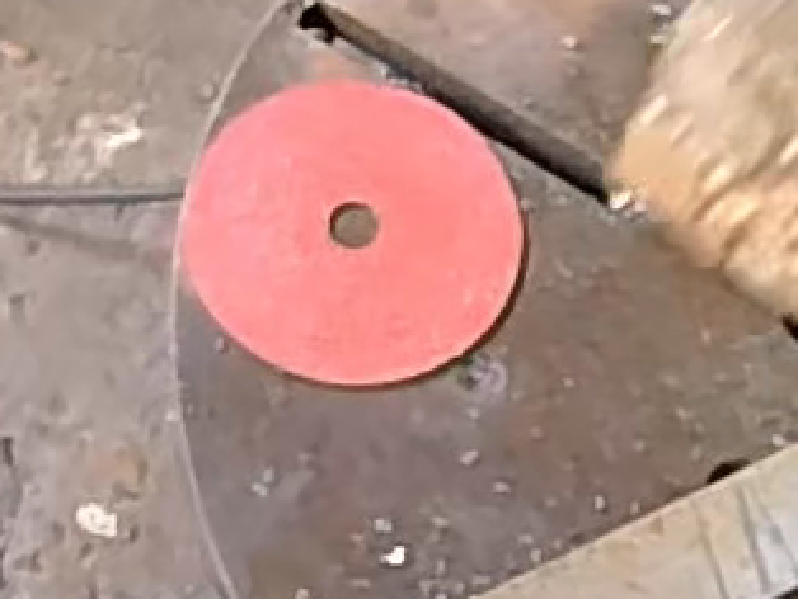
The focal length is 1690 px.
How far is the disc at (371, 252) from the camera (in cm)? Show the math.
Opposite edges: (177, 232), (525, 232)
Real span ≈ 10.8 cm
Span in the image = 525 - 177 = 348 px
Distance = focal length × real span / span in the image = 1690 × 10.8 / 348 = 52.4 cm
